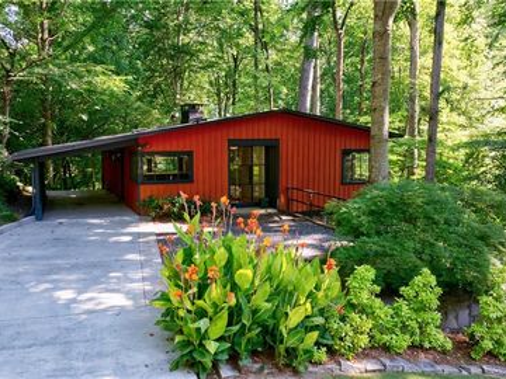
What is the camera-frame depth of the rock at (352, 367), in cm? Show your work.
Edges: (340, 366), (364, 369)
Physical size across the view ≈ 22.4 cm
Size in the image = √((364 - 340)² + (369 - 366)²) = 24 px
Focal length ≈ 450 px
Distance from the camera = focal length · physical size / size in the image = 450 · 22.4 / 24 = 420.0 cm
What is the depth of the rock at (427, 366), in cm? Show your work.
Edges: (416, 362), (442, 372)
Physical size across the view ≈ 26.0 cm
Size in the image = √((442 - 416)² + (372 - 362)²) = 28 px
Distance from the camera = focal length · physical size / size in the image = 450 · 26.0 / 28 = 417.9 cm
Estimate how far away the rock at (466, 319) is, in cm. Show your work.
Edges: (464, 308), (464, 328)
Physical size across the view ≈ 22.7 cm
Size in the image = 328 - 308 = 20 px
Distance from the camera = focal length · physical size / size in the image = 450 · 22.7 / 20 = 510.8 cm
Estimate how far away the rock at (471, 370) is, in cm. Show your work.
Edges: (459, 368), (481, 368)
Physical size across the view ≈ 21.3 cm
Size in the image = 481 - 459 = 22 px
Distance from the camera = focal length · physical size / size in the image = 450 · 21.3 / 22 = 435.7 cm
